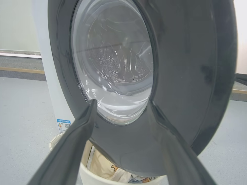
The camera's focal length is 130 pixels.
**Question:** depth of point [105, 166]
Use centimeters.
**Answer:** Looks like 43.4 cm.

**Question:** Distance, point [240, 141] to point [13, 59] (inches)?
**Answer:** I'd say 81.6 in.

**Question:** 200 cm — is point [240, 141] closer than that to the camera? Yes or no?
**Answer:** Yes

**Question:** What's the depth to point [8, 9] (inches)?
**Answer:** About 44.2 in from the camera.

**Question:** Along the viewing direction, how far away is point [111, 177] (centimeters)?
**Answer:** Somewhere near 41.7 cm.

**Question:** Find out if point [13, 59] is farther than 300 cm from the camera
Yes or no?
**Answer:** No

